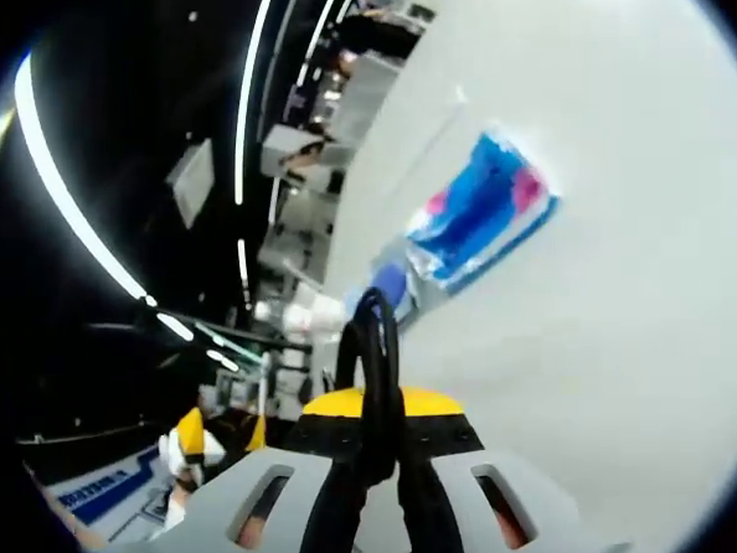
**Question:** Please give distance of the blue-pink packet @ 480,215 from the surface at 442,442. No need to be exact. Say it as you would aloud.
**Answer:** seventeen centimetres

**Question:** What distance is the blue-pink packet @ 480,215 from the camera at? No need to be exact. Say it as you would aloud.
**Answer:** nineteen centimetres

**Question:** Is the separation between the surface at 215,139 and the camera under 700 centimetres?
**Answer:** yes

**Question:** Where along the depth axis is the surface at 534,308, counting from the camera? No need to be exact. Say it as you would aloud.
**Answer:** thirteen centimetres

**Question:** What's the distance from my viewpoint to the surface at 442,442? No need to be exact. Say it as you would aloud.
**Answer:** seven centimetres

**Question:** Is the surface at 385,128 more distant from the camera than 50 centimetres?
**Answer:** yes

